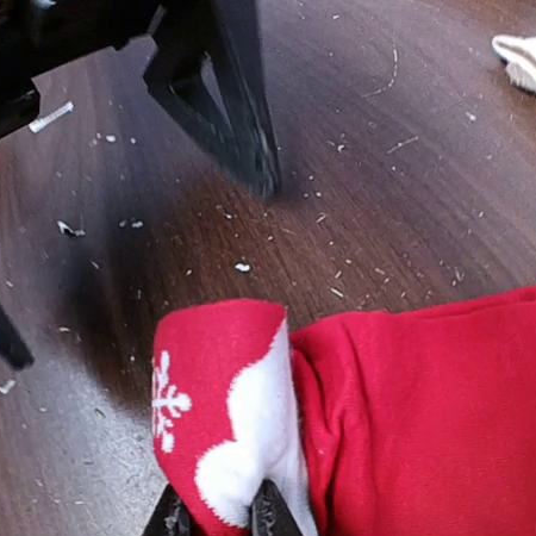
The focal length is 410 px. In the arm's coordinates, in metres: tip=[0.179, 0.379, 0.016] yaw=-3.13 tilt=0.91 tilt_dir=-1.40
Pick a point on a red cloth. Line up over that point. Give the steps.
Red cloth: at (447, 413)
Going straight down, the gripper lands at: (222, 500)
Gap right in the picture ≈ 0.063 m
Gap up in the picture ≈ 0.017 m
Picture right, in the arm's axes = (cos(yaw), sin(yaw)) = (cos(-3.13), sin(-3.13)) = (-1.000, -0.012)
Picture up, in the arm's axes = (-sin(yaw), cos(yaw)) = (0.012, -1.000)
Move = gap right × picture right + gap up × picture up = 0.063 × (-1.000, -0.012) + 0.017 × (0.012, -1.000) = (-0.063, -0.018) m
New position = tip + move = (0.179, 0.379) + (-0.063, -0.018) = (0.116, 0.361) m
Distance to move = √((-0.063)² + (-0.018)²) = 0.066 m
Lined up to begin with (within 0.02 m)? 0.066 ≥ 0.02, so no
